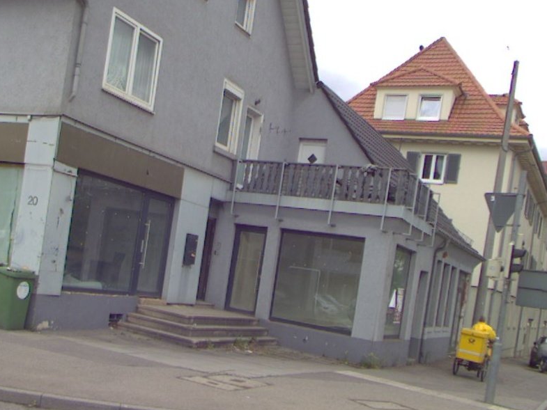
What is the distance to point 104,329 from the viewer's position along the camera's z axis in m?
12.8

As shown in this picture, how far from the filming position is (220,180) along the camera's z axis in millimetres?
16843

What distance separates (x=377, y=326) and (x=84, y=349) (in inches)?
299

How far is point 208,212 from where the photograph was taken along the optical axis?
1656 cm

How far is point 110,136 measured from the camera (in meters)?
12.9

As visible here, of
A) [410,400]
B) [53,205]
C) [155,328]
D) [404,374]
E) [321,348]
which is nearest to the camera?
[410,400]

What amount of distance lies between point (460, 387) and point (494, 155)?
18.5 meters

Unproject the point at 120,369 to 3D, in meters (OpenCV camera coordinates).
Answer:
(-1.92, 2.00, 8.37)

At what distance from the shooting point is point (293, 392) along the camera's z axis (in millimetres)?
8969

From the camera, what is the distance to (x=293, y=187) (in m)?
16.6

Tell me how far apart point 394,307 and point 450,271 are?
582 cm

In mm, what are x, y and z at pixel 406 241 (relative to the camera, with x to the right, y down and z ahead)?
(3140, 871, 16881)

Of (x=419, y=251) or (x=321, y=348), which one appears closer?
(x=321, y=348)

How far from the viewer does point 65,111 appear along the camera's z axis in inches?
464

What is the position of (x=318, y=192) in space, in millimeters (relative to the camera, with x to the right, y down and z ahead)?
(1010, -264, 16336)

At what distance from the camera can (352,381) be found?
11.5m

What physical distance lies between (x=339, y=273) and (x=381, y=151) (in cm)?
452

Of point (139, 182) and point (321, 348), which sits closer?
point (139, 182)

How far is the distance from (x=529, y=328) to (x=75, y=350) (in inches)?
1773

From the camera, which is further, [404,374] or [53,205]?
[404,374]

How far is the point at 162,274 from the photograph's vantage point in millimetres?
15038

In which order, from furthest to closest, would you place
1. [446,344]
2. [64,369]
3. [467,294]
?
[467,294] → [446,344] → [64,369]

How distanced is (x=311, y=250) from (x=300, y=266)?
0.55 m
